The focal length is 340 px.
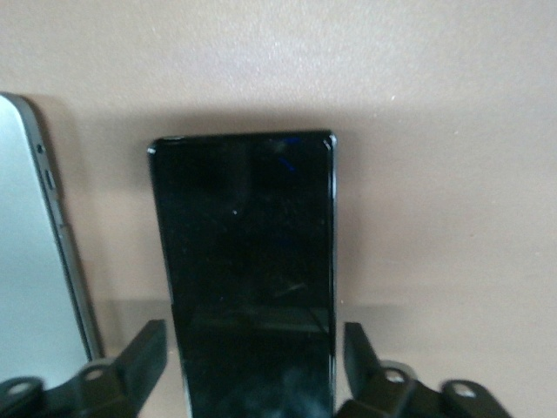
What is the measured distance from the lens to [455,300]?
150 mm

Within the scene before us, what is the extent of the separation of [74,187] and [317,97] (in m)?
0.106

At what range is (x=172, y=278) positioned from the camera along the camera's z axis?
134mm

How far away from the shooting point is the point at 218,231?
4.98 inches

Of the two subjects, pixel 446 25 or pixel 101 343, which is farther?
pixel 101 343

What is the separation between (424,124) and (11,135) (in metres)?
0.158

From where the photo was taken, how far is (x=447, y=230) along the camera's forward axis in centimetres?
14.0

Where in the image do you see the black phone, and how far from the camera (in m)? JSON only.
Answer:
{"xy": [248, 261], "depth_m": 0.130}

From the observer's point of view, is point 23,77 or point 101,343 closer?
point 23,77

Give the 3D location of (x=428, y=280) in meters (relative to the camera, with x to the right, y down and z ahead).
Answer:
(0.065, 0.031, 0.147)

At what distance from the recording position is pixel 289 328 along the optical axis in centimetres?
13.8

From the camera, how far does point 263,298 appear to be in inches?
5.29

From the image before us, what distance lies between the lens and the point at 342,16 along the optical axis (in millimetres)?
117

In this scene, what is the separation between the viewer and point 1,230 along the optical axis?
0.467 feet

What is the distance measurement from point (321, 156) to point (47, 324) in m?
0.150

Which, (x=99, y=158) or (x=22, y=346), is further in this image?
(x=22, y=346)

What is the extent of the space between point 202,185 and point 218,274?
0.036 m

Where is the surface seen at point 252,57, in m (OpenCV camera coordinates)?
(-0.010, -0.056, 0.122)
